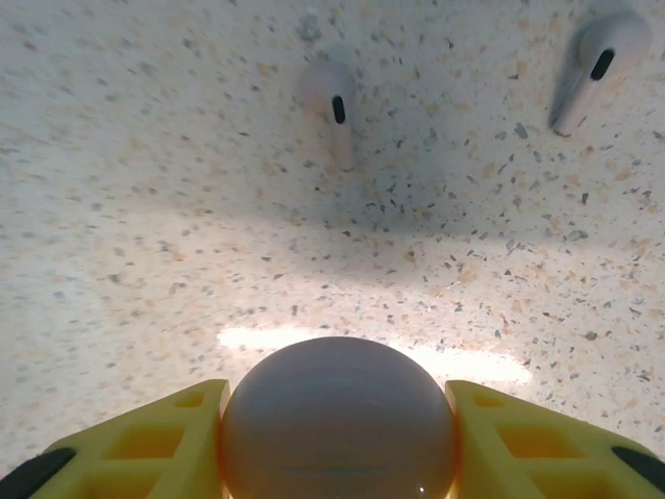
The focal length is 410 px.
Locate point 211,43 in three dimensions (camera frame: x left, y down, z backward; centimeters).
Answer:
(3.9, -6.7, -13.1)

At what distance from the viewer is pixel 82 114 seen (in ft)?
0.472

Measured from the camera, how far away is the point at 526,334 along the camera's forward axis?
142mm

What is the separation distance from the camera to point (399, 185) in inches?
5.30

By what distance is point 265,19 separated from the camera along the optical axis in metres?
0.127

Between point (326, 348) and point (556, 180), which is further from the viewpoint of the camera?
point (556, 180)

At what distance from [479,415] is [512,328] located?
0.077m

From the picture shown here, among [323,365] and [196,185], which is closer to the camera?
[323,365]

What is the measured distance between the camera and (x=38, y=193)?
15.5cm

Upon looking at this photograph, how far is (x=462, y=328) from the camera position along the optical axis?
0.474ft

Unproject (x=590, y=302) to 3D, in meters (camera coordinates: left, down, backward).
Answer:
(-0.087, 0.018, -0.136)

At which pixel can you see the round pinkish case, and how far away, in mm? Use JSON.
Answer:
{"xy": [338, 443], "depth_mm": 71}

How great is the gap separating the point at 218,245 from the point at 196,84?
0.181 feet

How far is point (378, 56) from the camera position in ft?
0.411

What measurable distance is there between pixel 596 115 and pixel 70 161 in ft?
0.585

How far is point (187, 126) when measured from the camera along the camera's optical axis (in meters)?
0.140

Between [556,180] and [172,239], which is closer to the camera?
[556,180]

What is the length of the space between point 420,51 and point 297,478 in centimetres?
11.8
